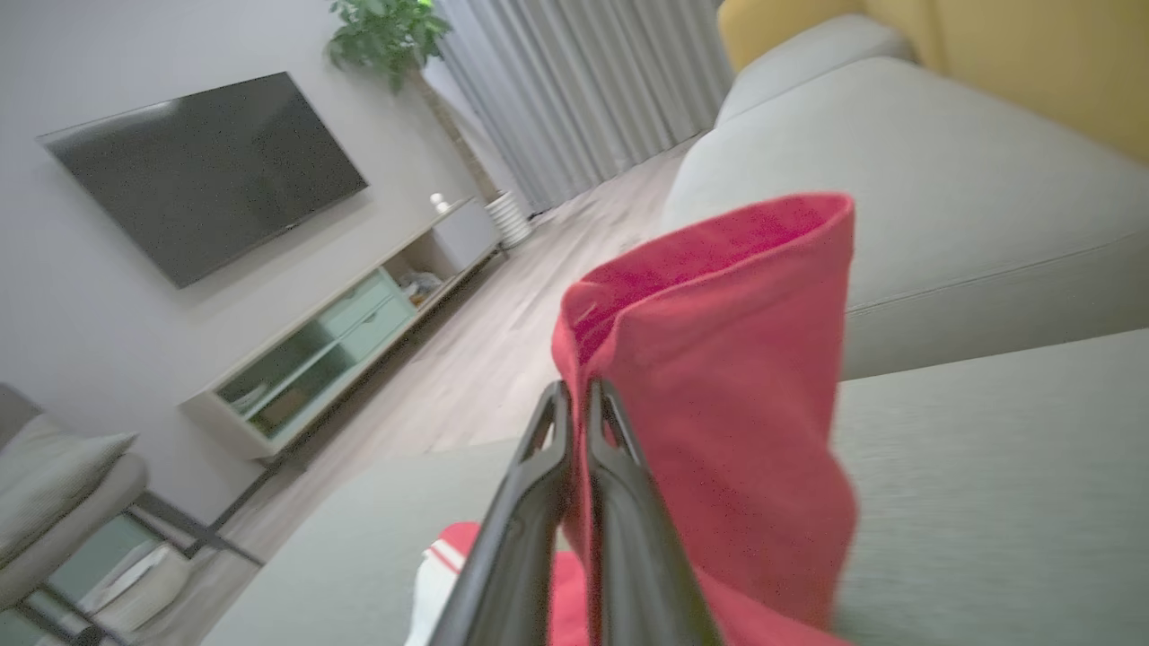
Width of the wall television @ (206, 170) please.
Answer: Approximately 0.729 m.
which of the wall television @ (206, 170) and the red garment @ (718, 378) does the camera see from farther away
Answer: The farther one is the wall television.
